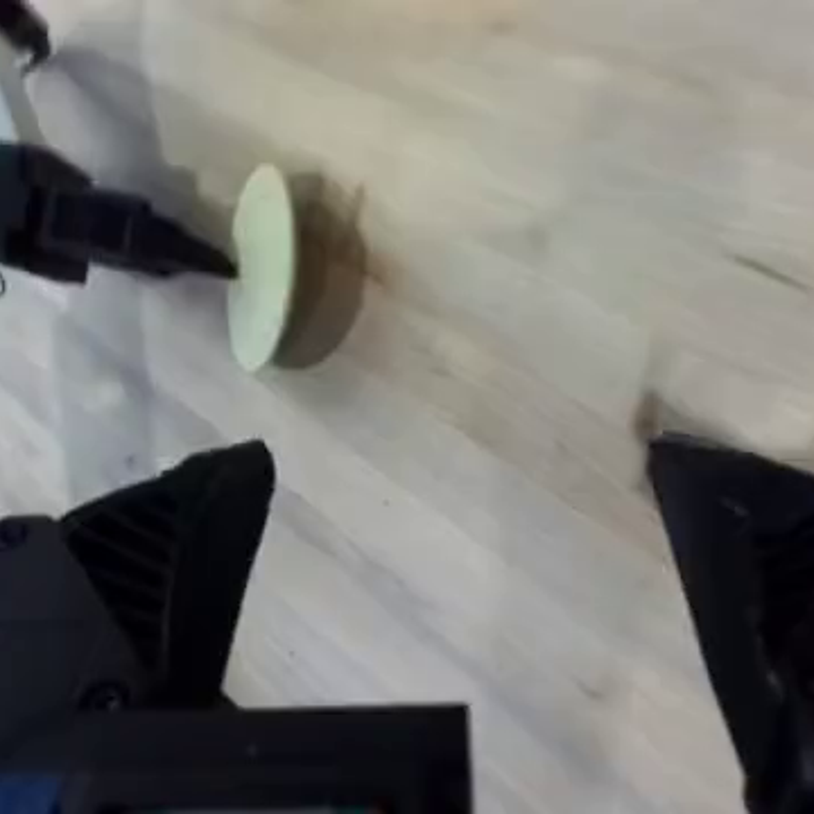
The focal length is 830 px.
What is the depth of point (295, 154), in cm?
48.1
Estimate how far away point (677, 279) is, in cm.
36.4
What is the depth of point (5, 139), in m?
0.454
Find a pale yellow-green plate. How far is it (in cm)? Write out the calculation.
Location: (261, 290)
Endpoints: (262, 166), (262, 367)
Size in the image = 367 - 166 = 201 px
Real size ≈ 11.6 cm
Depth = focal length * real size / size in the image = 830 * 11.6 / 201 = 47.9 cm
